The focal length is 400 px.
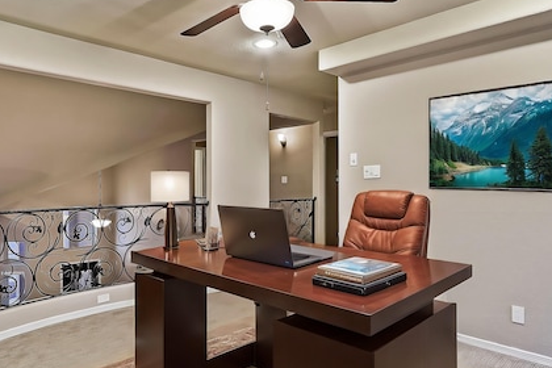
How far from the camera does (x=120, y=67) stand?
3464 mm

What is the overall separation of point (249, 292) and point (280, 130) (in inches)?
228

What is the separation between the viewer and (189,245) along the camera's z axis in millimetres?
2313

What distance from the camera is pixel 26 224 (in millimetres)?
5930

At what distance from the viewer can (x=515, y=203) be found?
9.84 ft

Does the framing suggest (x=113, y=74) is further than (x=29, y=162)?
No

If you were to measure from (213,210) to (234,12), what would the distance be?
2535mm

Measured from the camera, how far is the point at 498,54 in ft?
9.94

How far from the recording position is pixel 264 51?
3701 mm

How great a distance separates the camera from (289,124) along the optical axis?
6858 millimetres

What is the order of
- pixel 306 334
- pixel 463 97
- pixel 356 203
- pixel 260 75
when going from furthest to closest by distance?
1. pixel 260 75
2. pixel 463 97
3. pixel 356 203
4. pixel 306 334

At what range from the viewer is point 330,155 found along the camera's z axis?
6722 millimetres

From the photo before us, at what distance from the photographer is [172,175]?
3230 millimetres

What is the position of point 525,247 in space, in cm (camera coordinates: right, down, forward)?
(167, 43, 296)

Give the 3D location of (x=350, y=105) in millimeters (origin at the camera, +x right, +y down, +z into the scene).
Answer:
(671, -731, 3827)

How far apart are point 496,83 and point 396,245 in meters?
1.56

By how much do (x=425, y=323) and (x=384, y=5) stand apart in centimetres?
213

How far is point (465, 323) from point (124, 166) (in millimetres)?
5837

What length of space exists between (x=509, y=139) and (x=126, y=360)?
9.83 ft

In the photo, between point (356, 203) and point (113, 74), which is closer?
point (356, 203)

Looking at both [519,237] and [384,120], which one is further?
[384,120]

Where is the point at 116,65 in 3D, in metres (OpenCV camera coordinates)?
(-1.44, -1.07, 3.43)

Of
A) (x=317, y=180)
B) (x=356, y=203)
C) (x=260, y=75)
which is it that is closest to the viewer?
(x=356, y=203)
